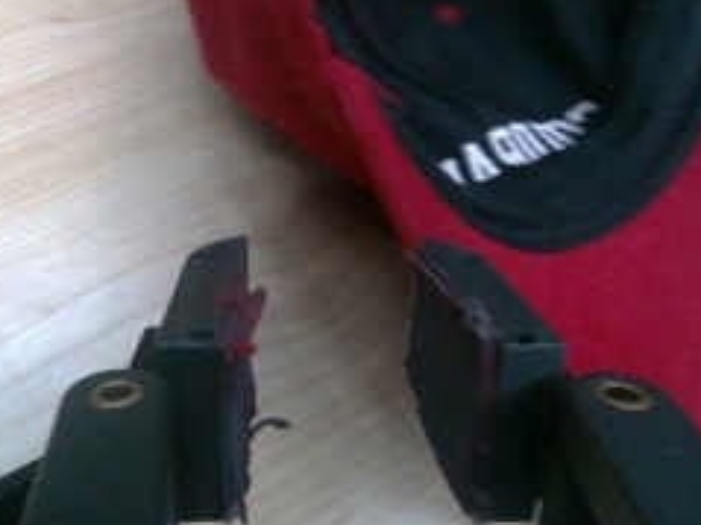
Determine whether the spot at pixel (13,347) or the spot at pixel (206,112) is closer to the camera. Reply in plain English. -> Of the spot at pixel (13,347) and the spot at pixel (206,112), the one in front from the camera's view is the spot at pixel (13,347).
which is deeper the spot at pixel (435,63) or the spot at pixel (388,508)
Reply in plain English. -> Comparing the spot at pixel (388,508) and the spot at pixel (435,63), the more distant object is the spot at pixel (435,63).
What's the distance from my viewpoint to the spot at pixel (432,115)? Roughly is fine. Reply in plain English. -> The distance between the lens and the spot at pixel (432,115) is 204mm.
Distance of the spot at pixel (464,39) from the lens? Roughly is fine. Reply in plain English. -> The picture puts the spot at pixel (464,39) at a depth of 221mm.
